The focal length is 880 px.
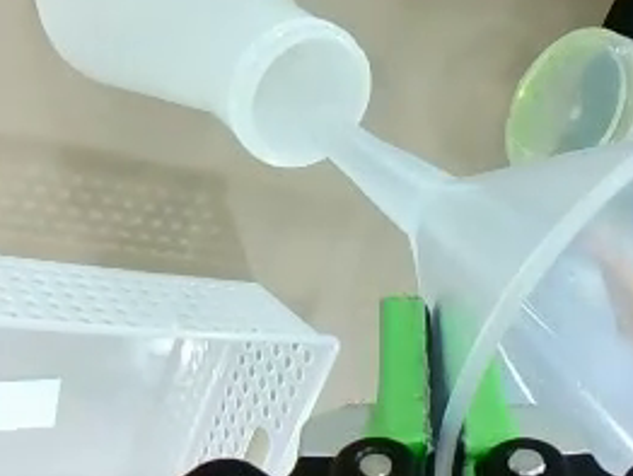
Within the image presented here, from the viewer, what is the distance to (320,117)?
0.276 m

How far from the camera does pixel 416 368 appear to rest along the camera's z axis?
13.2 cm

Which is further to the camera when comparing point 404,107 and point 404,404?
point 404,107

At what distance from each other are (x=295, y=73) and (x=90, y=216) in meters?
0.212

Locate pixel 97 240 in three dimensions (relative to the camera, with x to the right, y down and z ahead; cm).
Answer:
(-11.5, 0.3, 45.1)

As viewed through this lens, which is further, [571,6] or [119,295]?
[571,6]

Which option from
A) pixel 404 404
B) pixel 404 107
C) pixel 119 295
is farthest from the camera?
pixel 404 107

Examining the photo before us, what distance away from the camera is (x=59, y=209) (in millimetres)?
431

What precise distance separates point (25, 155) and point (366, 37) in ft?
0.640

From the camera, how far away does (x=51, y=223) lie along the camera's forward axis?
1.418 ft

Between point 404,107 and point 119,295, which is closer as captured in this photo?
point 119,295

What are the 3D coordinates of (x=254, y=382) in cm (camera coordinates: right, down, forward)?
(-3.7, 8.7, 52.0)

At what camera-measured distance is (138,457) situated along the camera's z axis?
1.772ft

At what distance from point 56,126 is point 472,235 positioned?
0.309 metres

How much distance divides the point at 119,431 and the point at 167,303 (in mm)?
123

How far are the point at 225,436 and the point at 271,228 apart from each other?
0.140 m

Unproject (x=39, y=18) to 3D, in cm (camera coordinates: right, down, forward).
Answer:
(-12.8, -9.7, 37.7)

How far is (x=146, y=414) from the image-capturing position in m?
0.525

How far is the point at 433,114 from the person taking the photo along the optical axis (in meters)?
0.527

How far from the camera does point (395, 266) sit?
22.60 inches

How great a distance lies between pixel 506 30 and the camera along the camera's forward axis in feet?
1.722

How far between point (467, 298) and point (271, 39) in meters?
0.144

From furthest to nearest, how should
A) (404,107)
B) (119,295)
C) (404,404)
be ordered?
(404,107), (119,295), (404,404)
